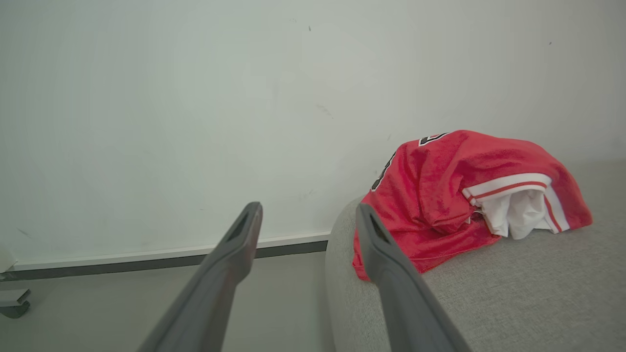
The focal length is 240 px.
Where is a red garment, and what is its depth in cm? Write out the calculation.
Location: (448, 169)
Opposite edges: (454, 131), (487, 244)
Size in pixels = √((487 − 454)² + (244 − 131)²) = 118 px
Physical size ≈ 11.8 cm
Depth = focal length × physical size ÷ size in pixels = 240 × 11.8 ÷ 118 = 24.0 cm
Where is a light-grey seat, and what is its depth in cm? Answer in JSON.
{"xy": [529, 291], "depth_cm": 19.0}
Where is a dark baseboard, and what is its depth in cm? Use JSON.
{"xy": [309, 247], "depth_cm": 73.2}
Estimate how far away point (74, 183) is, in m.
0.582
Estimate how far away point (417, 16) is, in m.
0.463
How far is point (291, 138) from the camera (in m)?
0.570
